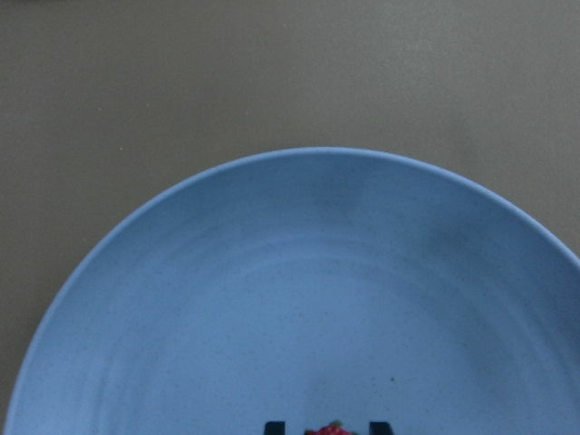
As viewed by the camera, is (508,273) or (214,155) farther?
(214,155)

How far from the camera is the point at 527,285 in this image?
16.0 cm

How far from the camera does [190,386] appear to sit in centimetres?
17.3

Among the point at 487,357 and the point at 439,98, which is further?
the point at 439,98

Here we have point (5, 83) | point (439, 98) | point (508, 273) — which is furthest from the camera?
point (5, 83)

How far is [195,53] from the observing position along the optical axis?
20.1 centimetres

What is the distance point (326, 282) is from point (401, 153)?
0.065 m

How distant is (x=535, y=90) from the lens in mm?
183

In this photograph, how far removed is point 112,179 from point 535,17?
0.207m

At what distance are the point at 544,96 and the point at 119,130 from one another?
7.61 inches

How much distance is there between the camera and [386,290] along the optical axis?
0.173 m

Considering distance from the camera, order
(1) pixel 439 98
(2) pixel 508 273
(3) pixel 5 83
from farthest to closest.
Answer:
(3) pixel 5 83
(1) pixel 439 98
(2) pixel 508 273

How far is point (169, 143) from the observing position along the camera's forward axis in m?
0.195

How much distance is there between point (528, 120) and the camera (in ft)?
0.595

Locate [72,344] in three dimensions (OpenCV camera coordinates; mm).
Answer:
(-84, 50, 162)

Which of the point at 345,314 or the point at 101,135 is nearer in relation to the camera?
the point at 345,314

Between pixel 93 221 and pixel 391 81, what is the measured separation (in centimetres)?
15.1

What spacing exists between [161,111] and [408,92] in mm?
114

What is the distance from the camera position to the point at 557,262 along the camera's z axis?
0.155 metres

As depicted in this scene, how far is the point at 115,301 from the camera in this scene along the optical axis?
0.166 metres

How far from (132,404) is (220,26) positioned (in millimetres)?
174

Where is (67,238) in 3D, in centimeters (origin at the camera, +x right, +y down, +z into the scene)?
(-10.3, 1.1, 19.3)

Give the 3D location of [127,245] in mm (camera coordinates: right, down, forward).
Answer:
(-63, 11, 163)
